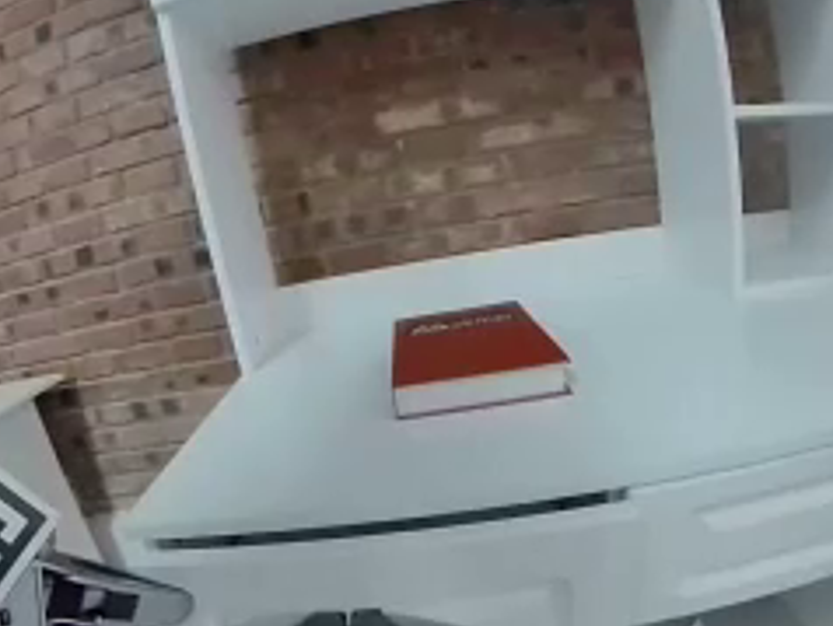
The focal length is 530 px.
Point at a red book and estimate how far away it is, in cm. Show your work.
Pixel: (456, 361)
Opposite edges: (392, 370), (558, 345)
Apparent size = sqrt((558 - 392)^2 + (370 - 345)^2) = 168 px
Actual size: about 17.4 cm
Distance = focal length * actual size / apparent size = 530 * 17.4 / 168 = 54.9 cm
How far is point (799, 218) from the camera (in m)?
0.759
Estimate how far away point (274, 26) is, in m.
0.752
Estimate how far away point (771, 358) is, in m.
0.460
